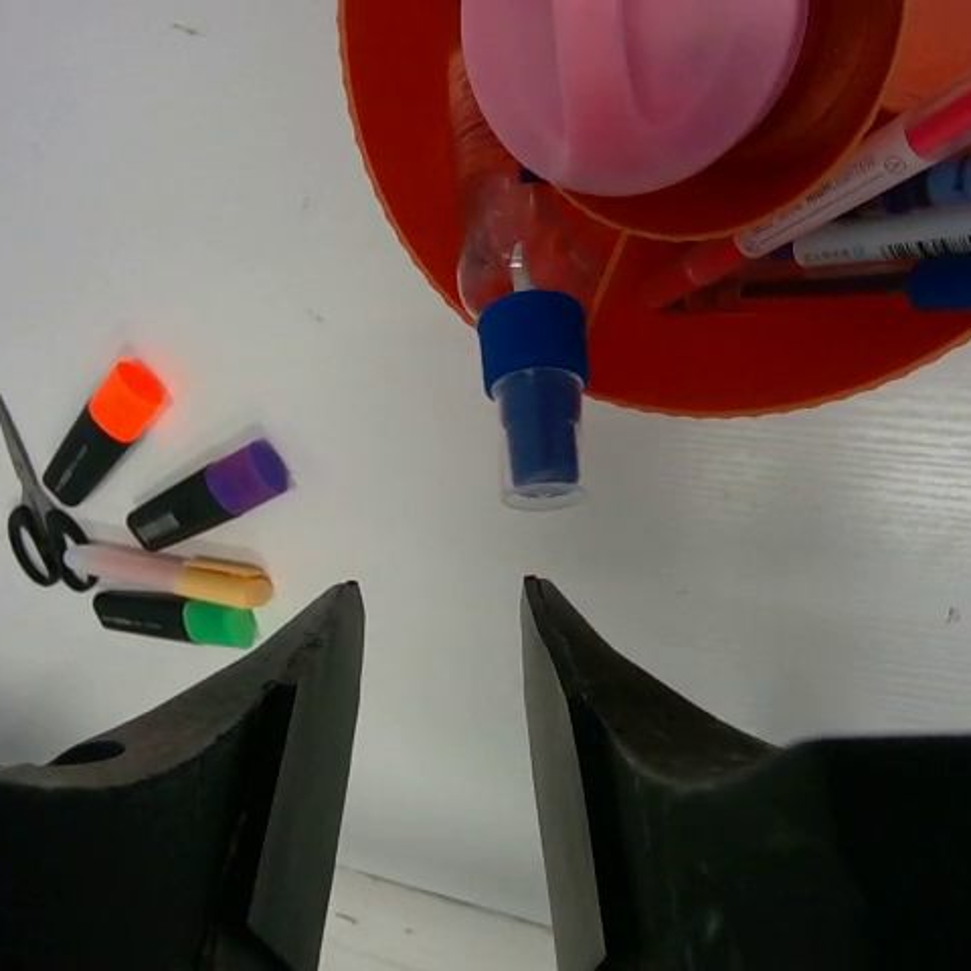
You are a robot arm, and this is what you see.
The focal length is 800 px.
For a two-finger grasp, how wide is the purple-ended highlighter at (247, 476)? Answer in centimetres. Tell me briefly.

It's about 2.4 centimeters across.

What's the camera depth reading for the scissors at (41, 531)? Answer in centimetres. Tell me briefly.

44.4 centimeters or so.

